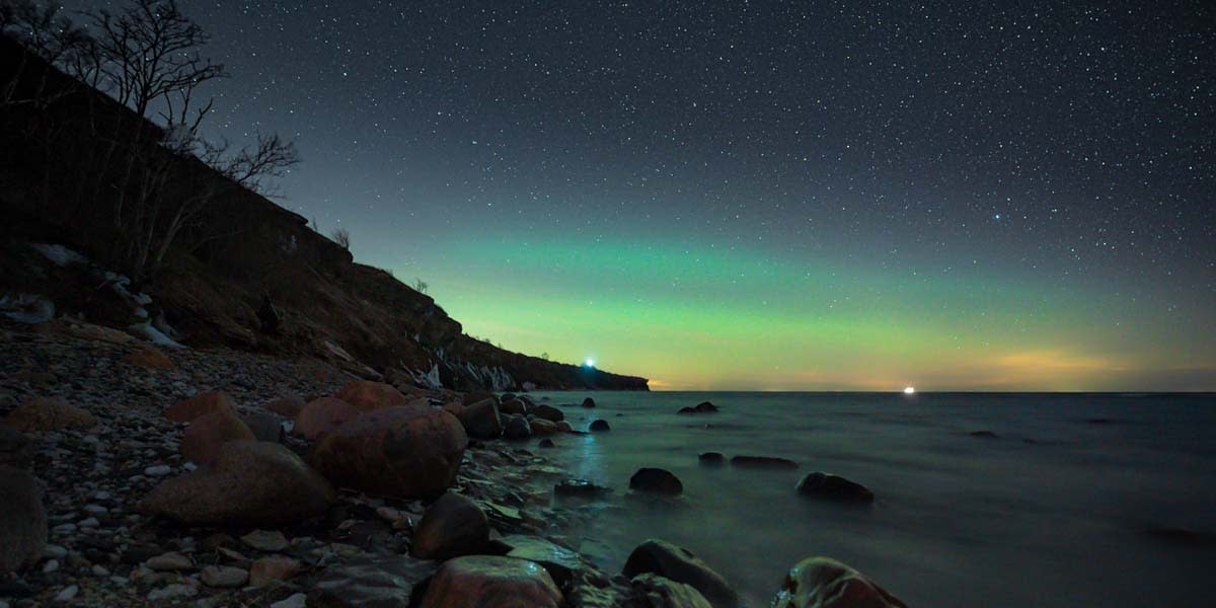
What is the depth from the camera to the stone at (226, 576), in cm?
236.7
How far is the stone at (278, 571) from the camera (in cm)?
249.6
